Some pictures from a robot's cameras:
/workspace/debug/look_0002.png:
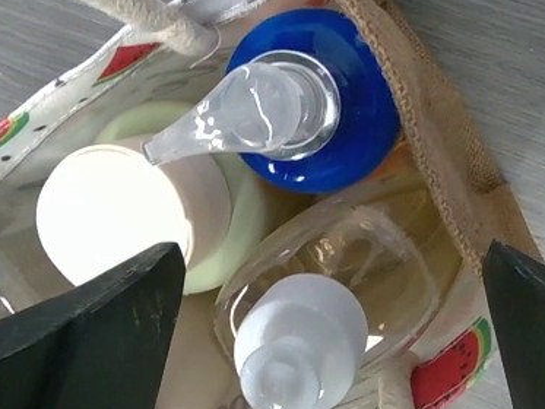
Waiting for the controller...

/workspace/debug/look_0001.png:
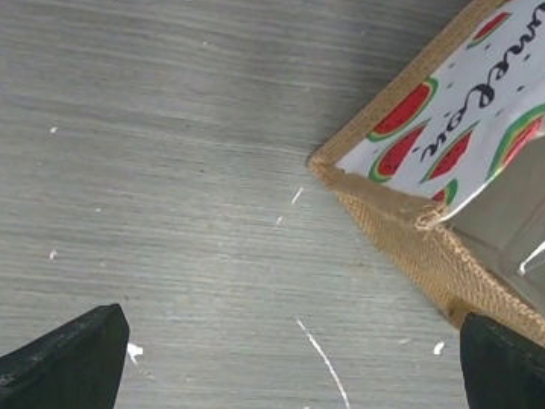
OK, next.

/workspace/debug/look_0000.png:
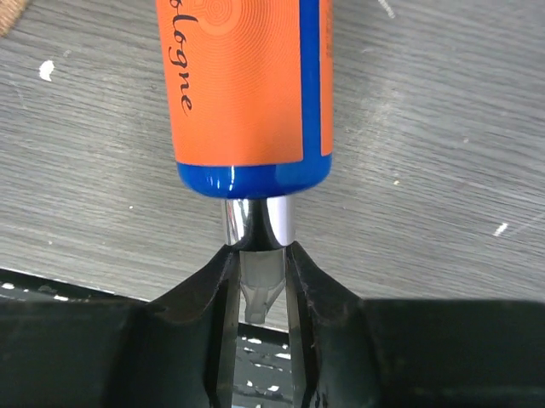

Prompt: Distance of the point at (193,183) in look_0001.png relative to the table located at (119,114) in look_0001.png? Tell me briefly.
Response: About 51 millimetres apart.

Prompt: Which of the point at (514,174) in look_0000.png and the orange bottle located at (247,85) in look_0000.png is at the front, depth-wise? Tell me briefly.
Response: The orange bottle located at (247,85) in look_0000.png, it seems.

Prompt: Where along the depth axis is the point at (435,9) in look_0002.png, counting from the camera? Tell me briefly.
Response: 273 millimetres or so.

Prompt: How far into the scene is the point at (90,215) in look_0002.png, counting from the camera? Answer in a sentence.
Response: I'd say 168 millimetres.

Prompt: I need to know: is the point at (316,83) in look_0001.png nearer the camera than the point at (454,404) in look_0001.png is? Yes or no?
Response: Yes.

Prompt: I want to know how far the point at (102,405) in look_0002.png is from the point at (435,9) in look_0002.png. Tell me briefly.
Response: Roughly 239 millimetres in a straight line.

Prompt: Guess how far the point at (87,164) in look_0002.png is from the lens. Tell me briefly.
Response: Depth: 166 millimetres.

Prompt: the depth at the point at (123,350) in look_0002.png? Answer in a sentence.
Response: That's 118 millimetres.

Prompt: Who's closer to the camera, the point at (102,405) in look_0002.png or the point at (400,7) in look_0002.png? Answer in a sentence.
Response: The point at (102,405) in look_0002.png is closer.

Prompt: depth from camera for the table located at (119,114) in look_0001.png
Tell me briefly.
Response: 312 millimetres.

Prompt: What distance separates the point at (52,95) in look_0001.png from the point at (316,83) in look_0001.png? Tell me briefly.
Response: About 135 millimetres apart.

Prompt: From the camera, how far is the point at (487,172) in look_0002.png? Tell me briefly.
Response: Approximately 275 millimetres.

